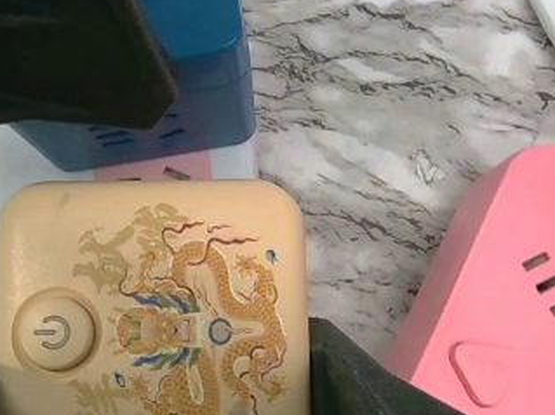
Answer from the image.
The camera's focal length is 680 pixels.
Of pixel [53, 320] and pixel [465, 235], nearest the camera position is pixel [53, 320].
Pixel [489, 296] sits 175 mm from the camera.
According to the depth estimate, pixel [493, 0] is 233 mm from the camera.
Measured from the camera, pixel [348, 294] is 213 mm away.
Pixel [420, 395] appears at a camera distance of 101 mm.
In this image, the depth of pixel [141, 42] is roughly 121 mm.
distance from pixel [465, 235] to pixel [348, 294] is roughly 43 mm
